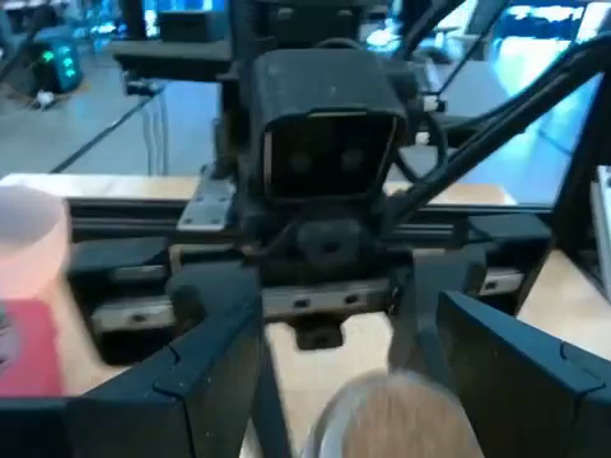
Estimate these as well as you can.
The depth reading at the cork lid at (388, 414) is 87 millimeters.
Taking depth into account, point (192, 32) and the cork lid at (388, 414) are 843 millimeters apart.
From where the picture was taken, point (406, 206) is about 445 millimeters away.
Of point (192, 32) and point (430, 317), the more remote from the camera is point (192, 32).
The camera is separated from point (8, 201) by 423 millimeters.
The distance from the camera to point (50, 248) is 364 millimeters.
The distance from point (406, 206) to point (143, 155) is 2753 millimeters.
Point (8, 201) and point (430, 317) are 455 millimeters apart.
